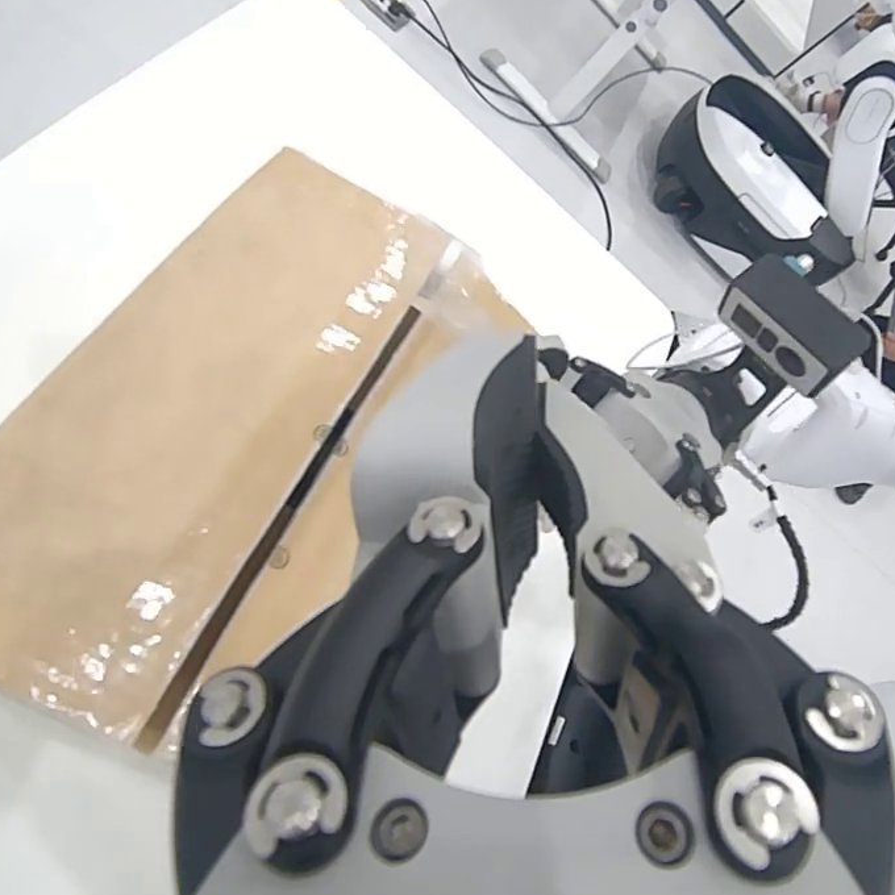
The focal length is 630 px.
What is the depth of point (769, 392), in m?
0.344
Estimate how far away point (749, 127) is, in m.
2.001
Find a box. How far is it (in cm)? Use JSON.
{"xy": [153, 520], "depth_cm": 27.6}
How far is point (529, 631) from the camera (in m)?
0.568
